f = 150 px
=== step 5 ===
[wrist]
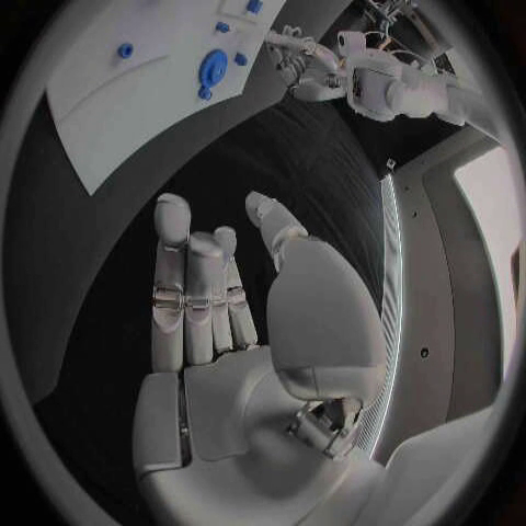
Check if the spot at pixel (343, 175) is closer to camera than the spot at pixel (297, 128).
nope
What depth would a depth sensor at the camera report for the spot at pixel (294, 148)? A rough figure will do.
approx. 109 cm
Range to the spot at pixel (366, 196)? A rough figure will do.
approx. 162 cm
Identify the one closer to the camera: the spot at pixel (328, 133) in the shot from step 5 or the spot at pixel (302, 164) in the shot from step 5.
the spot at pixel (302, 164) in the shot from step 5
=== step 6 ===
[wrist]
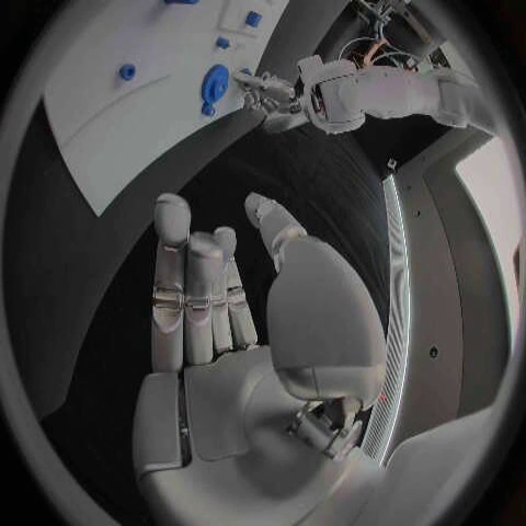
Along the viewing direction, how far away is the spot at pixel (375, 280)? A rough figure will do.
approx. 121 cm
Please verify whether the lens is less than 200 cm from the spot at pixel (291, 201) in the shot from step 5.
yep
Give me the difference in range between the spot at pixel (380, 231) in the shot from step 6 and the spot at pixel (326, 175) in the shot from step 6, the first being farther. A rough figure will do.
approx. 26 cm
